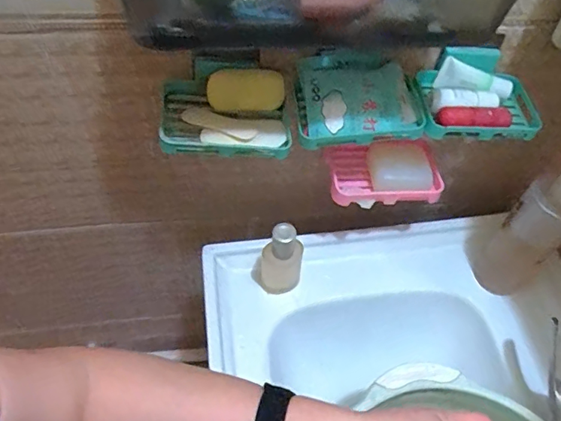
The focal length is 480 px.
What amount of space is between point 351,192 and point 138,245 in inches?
14.14

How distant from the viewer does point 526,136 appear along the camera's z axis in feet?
1.618

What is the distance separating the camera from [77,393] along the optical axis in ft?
1.076

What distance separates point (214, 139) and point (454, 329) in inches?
15.69

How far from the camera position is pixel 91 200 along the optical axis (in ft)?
2.115

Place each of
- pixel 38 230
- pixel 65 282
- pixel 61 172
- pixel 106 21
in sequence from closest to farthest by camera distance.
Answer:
pixel 106 21, pixel 61 172, pixel 38 230, pixel 65 282

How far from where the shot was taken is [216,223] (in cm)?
72.3

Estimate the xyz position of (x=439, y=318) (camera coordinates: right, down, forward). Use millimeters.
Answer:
(209, 141, 623)

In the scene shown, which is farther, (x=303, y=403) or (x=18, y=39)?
(x=18, y=39)

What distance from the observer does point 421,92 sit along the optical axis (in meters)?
0.529

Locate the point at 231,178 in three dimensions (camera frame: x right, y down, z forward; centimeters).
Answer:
(-6.6, -4.5, 66.0)

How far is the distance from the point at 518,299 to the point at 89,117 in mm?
579

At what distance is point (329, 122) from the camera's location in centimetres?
46.6

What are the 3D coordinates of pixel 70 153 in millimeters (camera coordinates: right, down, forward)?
(-246, -68, 576)

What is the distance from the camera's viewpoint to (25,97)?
0.504m

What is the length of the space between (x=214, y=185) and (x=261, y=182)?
66 mm

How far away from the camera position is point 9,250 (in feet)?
2.308

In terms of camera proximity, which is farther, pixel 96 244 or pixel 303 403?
pixel 96 244

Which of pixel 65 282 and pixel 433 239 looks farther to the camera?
pixel 65 282

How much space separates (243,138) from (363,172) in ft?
0.571

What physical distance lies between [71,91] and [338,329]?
1.385 ft

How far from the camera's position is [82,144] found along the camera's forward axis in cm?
56.7

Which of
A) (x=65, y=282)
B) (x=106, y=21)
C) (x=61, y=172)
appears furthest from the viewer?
(x=65, y=282)
